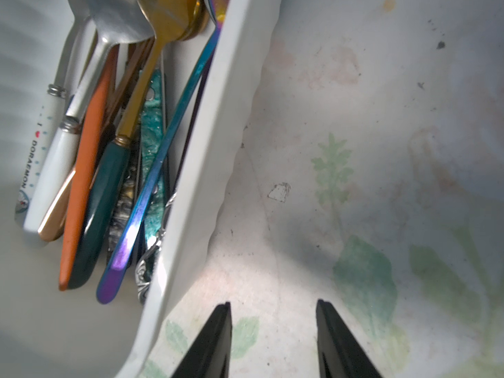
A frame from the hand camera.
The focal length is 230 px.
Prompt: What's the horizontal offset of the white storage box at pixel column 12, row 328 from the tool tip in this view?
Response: left 11.4 cm

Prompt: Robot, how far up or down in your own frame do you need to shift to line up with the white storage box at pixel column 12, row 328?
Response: down 1.4 cm

